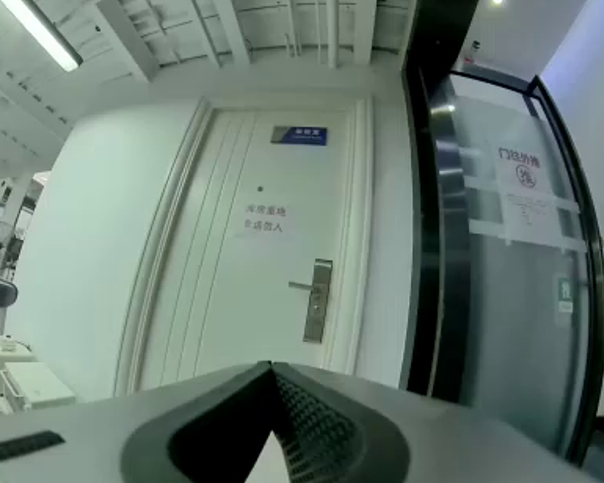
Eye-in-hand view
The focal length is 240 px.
what is distance of the spot at pixel x=212, y=127 to the camera
(A) 0.77 m
(B) 1.32 m
(C) 3.85 m
(D) 2.25 m
B
What distance is the spot at pixel x=109, y=127 from the camera at?
(A) 1.39 m
(B) 0.87 m
(C) 0.35 m
(D) 0.55 m
A
Find the distance between the spot at pixel x=317, y=320 and the spot at pixel x=212, y=127.
(A) 1.25 m
(B) 2.03 m
A
